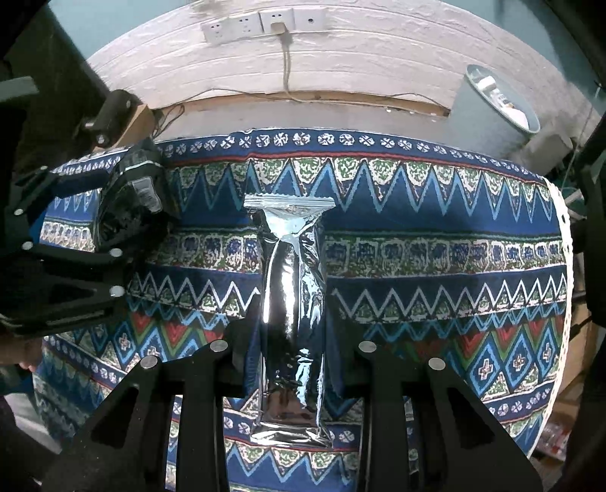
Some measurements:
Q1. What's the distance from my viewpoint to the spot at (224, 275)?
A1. Roughly 15.2 centimetres from the viewpoint.

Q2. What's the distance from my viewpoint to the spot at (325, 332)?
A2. Roughly 9.4 centimetres from the viewpoint.

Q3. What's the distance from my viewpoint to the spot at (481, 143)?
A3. Roughly 38.6 centimetres from the viewpoint.

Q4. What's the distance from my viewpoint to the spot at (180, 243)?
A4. Roughly 16.1 centimetres from the viewpoint.

